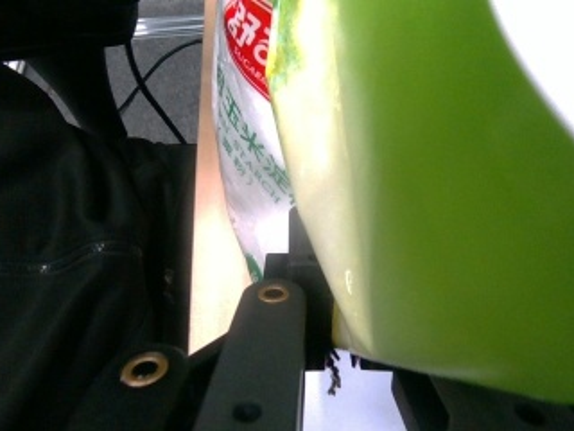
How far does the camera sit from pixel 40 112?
0.352 meters

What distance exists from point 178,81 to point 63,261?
3.459 ft

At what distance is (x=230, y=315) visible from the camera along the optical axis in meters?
0.333

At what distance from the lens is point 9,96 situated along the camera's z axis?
335mm

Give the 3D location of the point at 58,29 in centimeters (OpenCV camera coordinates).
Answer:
(-22.4, -18.3, 38.4)

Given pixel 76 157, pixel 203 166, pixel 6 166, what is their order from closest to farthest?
1. pixel 6 166
2. pixel 76 157
3. pixel 203 166

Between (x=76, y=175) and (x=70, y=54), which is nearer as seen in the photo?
(x=76, y=175)

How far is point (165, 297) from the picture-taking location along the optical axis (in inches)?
13.25

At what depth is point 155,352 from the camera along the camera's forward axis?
67 millimetres

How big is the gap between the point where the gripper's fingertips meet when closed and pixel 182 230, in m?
0.283

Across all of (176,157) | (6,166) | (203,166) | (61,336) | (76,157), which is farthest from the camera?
(176,157)

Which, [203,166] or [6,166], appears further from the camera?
[203,166]

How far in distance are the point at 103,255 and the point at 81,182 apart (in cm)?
7.9

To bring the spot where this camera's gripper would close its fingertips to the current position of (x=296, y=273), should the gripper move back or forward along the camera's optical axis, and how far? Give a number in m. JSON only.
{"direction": "back", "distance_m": 0.022}

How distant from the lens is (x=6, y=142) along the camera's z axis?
31.4cm

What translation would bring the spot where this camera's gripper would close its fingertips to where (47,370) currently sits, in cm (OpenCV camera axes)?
(-16.7, 9.5, 14.3)

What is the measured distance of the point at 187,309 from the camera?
1.122 ft

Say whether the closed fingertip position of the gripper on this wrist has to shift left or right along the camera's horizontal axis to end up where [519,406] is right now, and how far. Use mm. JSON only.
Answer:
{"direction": "right", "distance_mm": 22}

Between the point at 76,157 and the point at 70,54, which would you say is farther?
the point at 70,54

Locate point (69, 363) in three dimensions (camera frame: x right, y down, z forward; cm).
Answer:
(-14.9, 10.1, 26.8)

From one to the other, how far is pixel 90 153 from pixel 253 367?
0.365m

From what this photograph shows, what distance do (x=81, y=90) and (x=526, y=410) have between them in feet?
1.705

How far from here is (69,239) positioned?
298 mm

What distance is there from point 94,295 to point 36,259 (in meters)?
0.052

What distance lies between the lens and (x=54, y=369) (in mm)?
260

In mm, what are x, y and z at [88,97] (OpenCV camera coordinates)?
(-238, -141, 470)

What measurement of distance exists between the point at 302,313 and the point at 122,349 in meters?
0.270
